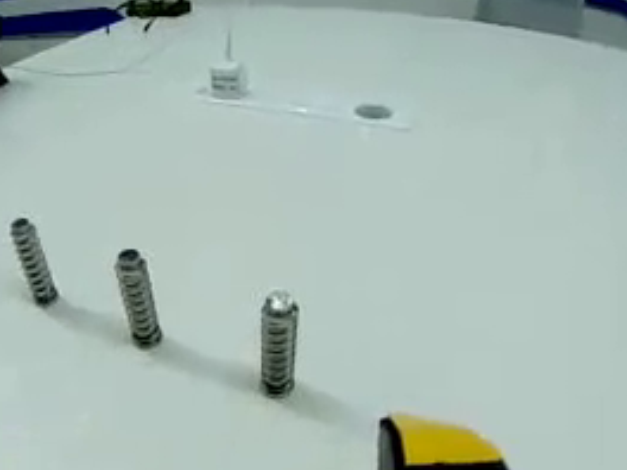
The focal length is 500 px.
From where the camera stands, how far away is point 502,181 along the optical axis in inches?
15.92

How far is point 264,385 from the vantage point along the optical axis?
0.236 metres

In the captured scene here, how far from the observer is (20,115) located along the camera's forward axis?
0.541 meters

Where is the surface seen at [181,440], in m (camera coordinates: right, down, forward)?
(-0.054, 0.094, 0.208)

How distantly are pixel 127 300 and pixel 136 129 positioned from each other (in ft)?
1.015

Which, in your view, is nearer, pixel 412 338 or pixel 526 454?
pixel 526 454

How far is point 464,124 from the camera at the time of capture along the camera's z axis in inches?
19.71

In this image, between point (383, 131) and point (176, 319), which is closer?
point (176, 319)

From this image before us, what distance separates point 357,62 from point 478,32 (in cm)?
35.6

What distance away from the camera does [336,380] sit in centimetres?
24.2

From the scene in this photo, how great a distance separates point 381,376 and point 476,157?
0.264 meters

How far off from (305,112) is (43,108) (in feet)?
1.123

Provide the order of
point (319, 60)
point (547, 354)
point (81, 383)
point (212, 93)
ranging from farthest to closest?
1. point (319, 60)
2. point (212, 93)
3. point (547, 354)
4. point (81, 383)

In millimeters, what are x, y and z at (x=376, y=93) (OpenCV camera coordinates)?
(79, -161, 569)

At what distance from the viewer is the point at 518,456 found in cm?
20.3

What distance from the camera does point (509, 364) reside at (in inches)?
9.80

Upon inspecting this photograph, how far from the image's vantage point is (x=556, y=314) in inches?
10.93

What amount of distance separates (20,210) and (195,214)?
0.501 feet

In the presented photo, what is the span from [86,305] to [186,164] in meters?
0.185

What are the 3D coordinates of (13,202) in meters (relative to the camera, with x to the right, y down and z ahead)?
(-0.254, -0.025, 0.369)

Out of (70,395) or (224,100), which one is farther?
(224,100)

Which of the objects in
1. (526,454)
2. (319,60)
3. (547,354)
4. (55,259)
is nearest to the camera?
(526,454)

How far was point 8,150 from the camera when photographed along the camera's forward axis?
1.493ft
